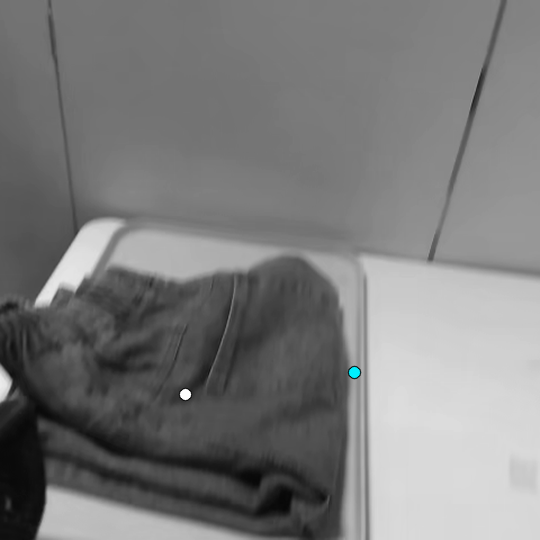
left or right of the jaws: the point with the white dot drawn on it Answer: I'm going with left.
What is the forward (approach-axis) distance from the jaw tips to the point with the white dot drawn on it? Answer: Around 29.1 centimeters forward.
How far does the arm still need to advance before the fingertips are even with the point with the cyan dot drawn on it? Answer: About 35.1 centimeters, forward only.
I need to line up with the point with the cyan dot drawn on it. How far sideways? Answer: Estimate: 7.5 centimeters to the right.
